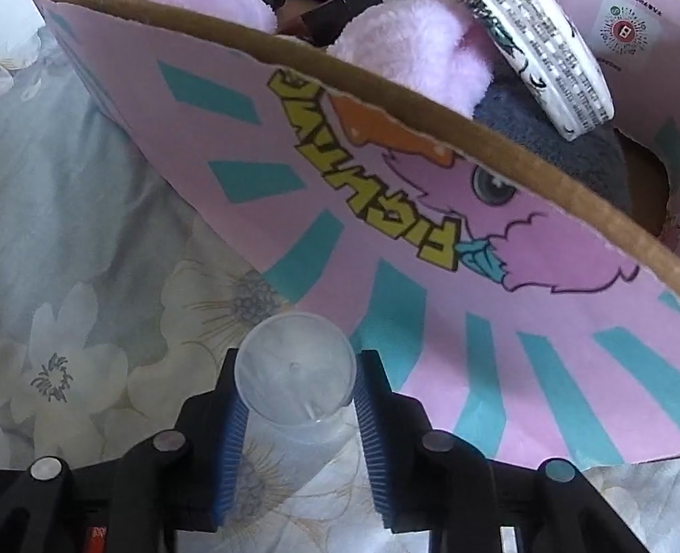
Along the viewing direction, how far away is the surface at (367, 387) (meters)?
0.105
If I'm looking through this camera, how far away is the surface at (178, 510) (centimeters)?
6.6
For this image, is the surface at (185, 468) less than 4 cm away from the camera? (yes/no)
No
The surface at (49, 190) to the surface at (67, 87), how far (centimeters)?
10.5
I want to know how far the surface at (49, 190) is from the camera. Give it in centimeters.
20.0
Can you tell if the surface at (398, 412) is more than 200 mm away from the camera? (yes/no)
No
